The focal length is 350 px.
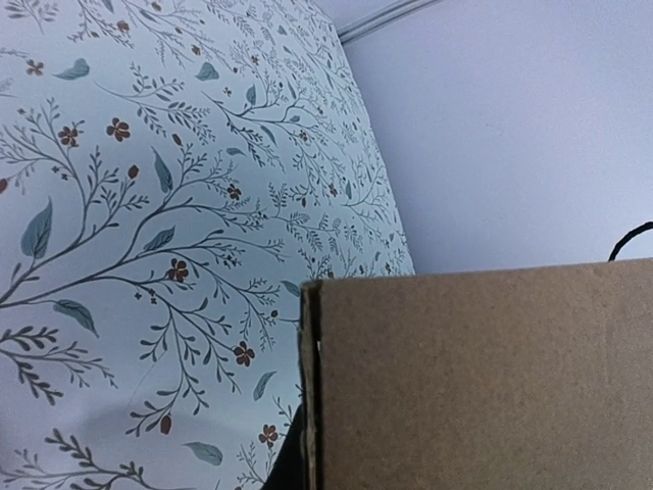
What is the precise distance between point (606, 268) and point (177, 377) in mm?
200

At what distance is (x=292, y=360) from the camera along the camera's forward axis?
0.268 meters

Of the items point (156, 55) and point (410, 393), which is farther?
point (156, 55)

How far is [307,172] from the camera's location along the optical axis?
0.382 meters

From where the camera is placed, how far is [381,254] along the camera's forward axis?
1.665ft

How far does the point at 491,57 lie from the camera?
60.4 cm

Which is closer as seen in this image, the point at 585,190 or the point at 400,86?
the point at 585,190

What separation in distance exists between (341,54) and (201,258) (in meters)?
0.608

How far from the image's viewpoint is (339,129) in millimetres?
510

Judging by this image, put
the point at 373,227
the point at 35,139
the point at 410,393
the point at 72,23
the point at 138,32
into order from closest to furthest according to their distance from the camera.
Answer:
1. the point at 410,393
2. the point at 35,139
3. the point at 72,23
4. the point at 138,32
5. the point at 373,227

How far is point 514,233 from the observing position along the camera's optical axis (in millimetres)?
603

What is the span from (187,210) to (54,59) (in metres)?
0.135

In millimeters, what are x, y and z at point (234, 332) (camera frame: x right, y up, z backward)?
(-60, -62, -225)

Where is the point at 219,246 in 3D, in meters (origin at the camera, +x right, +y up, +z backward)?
(-0.073, -0.005, -0.236)

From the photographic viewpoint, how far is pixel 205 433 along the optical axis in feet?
0.581

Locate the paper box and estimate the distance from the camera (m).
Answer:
[480,379], 0.050 m

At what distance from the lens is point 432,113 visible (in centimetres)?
67.2

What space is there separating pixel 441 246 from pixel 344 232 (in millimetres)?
331
